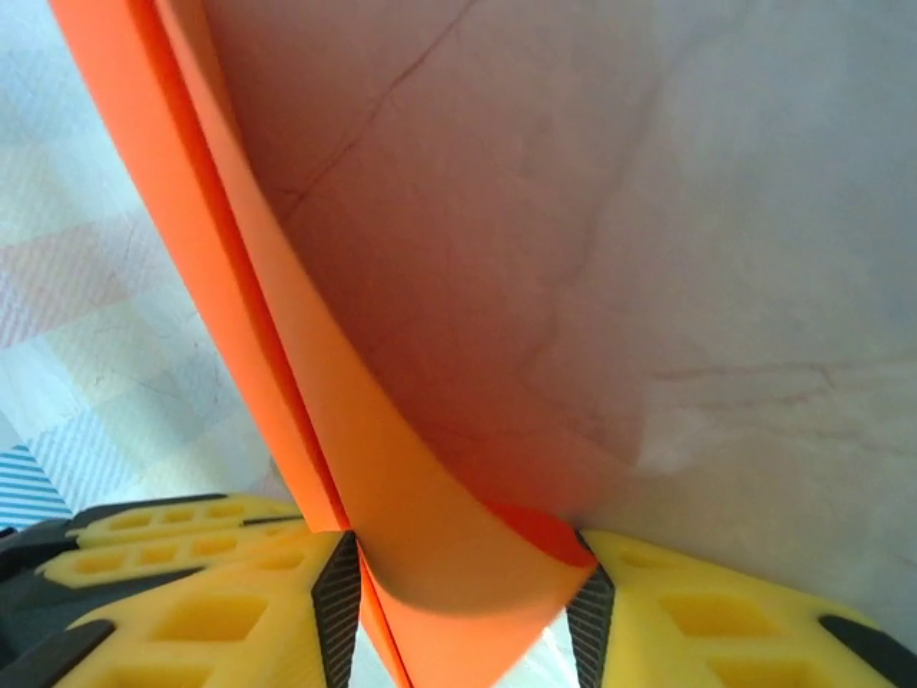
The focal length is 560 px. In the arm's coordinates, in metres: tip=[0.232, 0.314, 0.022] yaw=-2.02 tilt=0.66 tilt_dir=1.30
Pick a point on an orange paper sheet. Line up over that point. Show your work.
Orange paper sheet: pixel (463, 591)
Spot straight below the gripper: (464, 554)
Error right in the image ≈ 0.000 m
Error up in the image ≈ -0.009 m
Image right, in the arm's axes = (cos(yaw), sin(yaw)) = (cos(-2.02), sin(-2.02)) = (-0.434, -0.901)
Image up, in the arm's axes = (-sin(yaw), cos(yaw)) = (0.901, -0.434)
Move = error right × image right + error up × image up = 0.000 × (-0.434, -0.901) + (-0.009) × (0.901, -0.434) = (-0.008, 0.004) m
New position = tip + move = (0.232, 0.314) + (-0.008, 0.004) = (0.224, 0.318) m
Distance to move = √((-0.008)² + 0.004²) = 0.009 m
Lined up before moving (within 0.02 m)? 0.009 < 0.02, so yes
